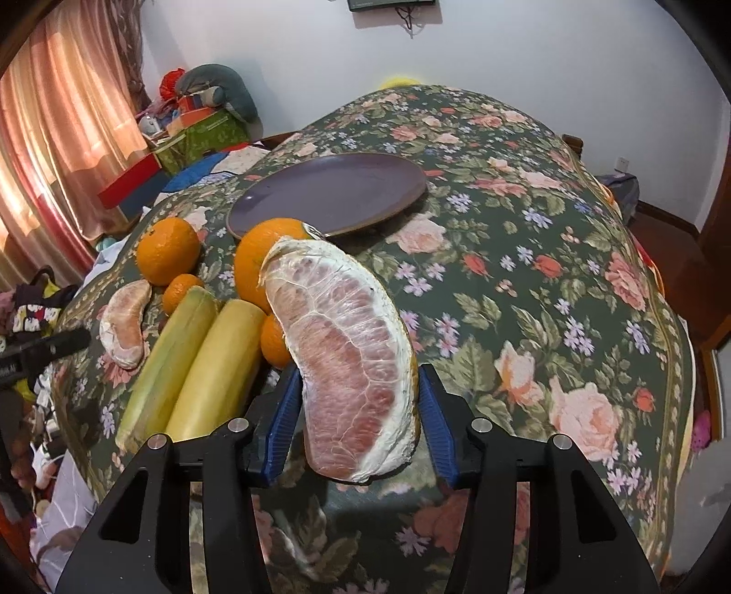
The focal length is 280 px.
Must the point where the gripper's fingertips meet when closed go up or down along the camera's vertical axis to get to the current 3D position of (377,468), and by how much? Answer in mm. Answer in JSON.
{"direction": "down", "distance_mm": 28}

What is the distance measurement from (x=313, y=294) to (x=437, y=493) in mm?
101

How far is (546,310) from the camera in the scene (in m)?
0.154

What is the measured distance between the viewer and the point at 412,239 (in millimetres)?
198

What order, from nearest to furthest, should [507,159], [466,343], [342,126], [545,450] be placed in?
[545,450] < [466,343] < [507,159] < [342,126]

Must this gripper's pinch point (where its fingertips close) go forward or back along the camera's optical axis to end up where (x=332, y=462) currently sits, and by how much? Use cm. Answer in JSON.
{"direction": "back", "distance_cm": 3.1}

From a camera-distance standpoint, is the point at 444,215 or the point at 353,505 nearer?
the point at 353,505

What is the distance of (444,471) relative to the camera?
68mm

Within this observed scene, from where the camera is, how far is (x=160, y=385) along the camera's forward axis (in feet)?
0.384

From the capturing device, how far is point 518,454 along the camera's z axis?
6.3 centimetres

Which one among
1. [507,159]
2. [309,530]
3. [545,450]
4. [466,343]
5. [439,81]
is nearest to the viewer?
[545,450]

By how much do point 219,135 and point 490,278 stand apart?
1.707 metres

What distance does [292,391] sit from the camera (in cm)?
9.8

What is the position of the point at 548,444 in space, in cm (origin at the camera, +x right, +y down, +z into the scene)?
(5.6, 4.2, 6.1)

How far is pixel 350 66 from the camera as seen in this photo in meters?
1.054

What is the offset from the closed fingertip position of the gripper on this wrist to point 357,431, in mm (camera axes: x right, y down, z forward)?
(-1, 12, -30)

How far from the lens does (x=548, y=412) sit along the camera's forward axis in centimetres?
11.8

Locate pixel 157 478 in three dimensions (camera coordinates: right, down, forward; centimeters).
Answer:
(-5.1, 4.5, 4.9)

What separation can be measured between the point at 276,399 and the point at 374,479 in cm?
5.6

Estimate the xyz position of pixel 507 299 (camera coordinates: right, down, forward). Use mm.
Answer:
(93, -2, 158)

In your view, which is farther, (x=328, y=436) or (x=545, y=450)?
(x=328, y=436)

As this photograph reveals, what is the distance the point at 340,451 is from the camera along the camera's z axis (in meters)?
0.098

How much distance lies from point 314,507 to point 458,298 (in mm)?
135

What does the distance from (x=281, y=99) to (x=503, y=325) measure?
68.10 inches

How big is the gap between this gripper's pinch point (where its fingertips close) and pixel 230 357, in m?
0.065

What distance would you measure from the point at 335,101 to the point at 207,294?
5.023ft

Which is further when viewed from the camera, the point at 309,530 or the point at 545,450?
the point at 309,530
